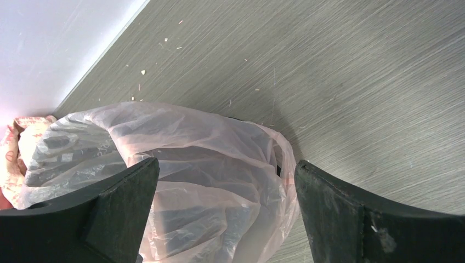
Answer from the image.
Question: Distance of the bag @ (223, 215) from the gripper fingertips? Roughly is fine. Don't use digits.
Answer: seven centimetres

